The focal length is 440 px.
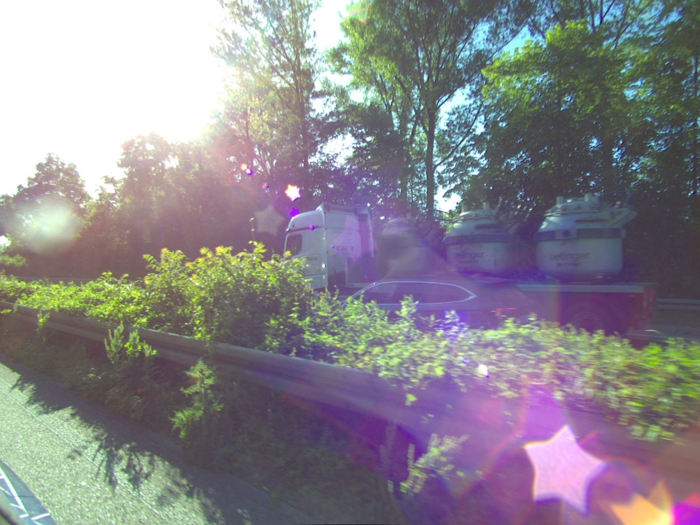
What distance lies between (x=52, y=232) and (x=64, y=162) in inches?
520

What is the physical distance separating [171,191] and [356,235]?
29.6m

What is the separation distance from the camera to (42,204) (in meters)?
62.0

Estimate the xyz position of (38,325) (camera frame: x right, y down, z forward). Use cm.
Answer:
(-576, 114, 811)

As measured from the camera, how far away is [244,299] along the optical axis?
5055 mm

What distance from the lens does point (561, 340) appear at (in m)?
6.22

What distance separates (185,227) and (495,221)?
3183 centimetres

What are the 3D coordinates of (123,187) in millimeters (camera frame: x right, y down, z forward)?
(-20157, -6477, 38900)

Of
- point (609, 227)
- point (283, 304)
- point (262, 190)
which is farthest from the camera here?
point (262, 190)

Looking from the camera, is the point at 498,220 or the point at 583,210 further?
the point at 498,220

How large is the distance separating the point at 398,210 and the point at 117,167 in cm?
3786

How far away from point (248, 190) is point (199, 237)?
5.49 meters

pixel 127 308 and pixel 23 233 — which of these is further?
pixel 23 233

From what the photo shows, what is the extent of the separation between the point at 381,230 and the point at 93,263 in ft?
149

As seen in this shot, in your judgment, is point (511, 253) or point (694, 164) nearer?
point (511, 253)

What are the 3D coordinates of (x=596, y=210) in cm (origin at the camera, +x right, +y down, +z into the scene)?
(605, -124, 1070)

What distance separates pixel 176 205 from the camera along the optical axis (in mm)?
37141

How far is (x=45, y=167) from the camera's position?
62.1 m

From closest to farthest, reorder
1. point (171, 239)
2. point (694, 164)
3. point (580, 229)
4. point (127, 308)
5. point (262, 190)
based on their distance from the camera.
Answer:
point (127, 308) < point (580, 229) < point (694, 164) < point (262, 190) < point (171, 239)

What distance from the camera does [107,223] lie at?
4591 centimetres

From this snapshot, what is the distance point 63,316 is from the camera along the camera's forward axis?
7138 mm

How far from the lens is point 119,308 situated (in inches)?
247

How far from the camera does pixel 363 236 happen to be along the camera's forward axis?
43.6 feet
